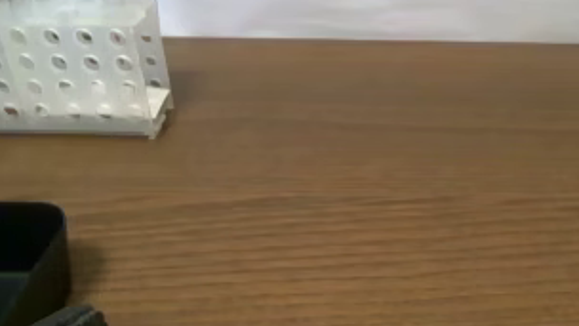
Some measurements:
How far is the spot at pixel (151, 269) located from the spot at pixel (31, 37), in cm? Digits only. 19.2
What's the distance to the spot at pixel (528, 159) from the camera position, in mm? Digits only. 430
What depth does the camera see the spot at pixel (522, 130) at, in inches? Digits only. 18.2
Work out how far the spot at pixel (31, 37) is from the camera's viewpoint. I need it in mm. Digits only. 454
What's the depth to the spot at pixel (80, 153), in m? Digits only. 0.477
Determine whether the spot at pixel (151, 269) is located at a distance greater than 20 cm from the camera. yes
